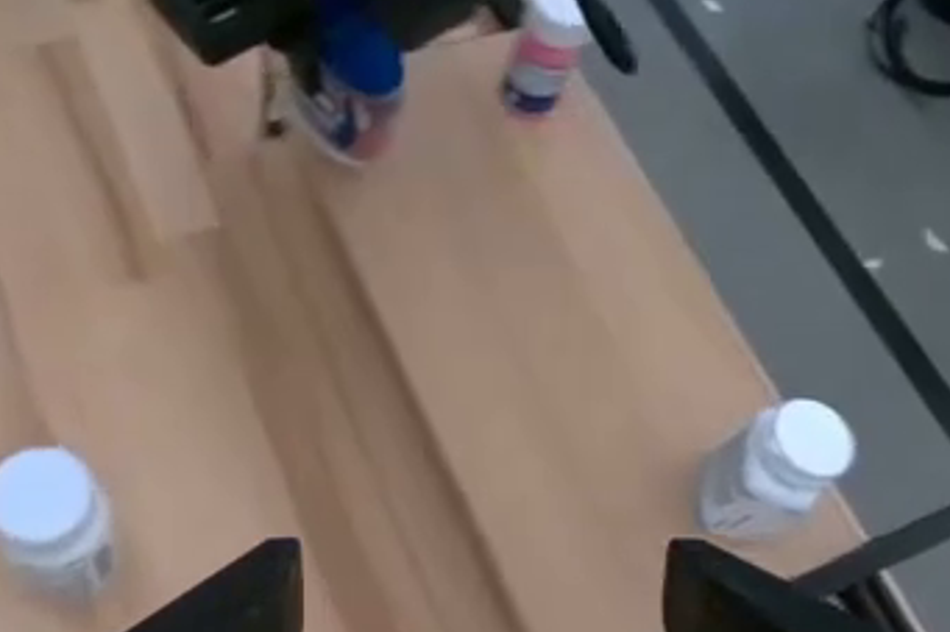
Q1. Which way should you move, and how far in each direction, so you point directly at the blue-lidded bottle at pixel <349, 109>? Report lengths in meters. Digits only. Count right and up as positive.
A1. [-0.041, 0.040]

